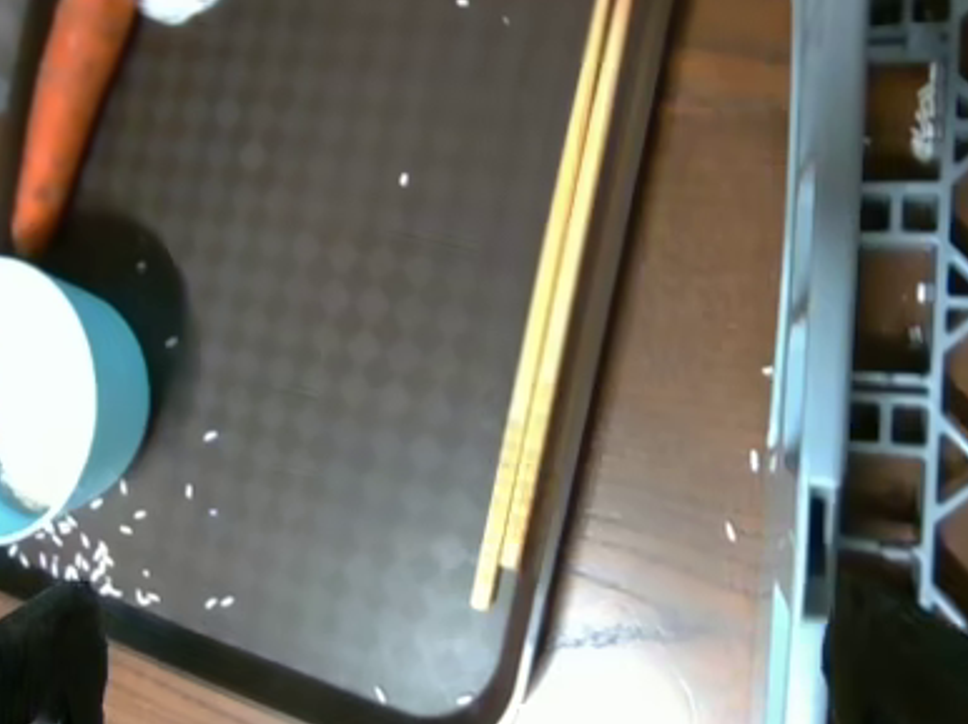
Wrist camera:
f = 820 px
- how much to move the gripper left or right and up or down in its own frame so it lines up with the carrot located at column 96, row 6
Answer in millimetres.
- 167 mm left; 61 mm up
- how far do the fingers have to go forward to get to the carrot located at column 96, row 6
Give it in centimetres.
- 31.3 cm
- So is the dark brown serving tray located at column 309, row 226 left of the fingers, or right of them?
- Left
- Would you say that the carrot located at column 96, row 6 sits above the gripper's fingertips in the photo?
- Yes
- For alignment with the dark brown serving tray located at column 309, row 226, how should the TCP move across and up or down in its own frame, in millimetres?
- 69 mm left; 24 mm down
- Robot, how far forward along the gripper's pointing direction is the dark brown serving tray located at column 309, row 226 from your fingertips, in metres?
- 0.259 m
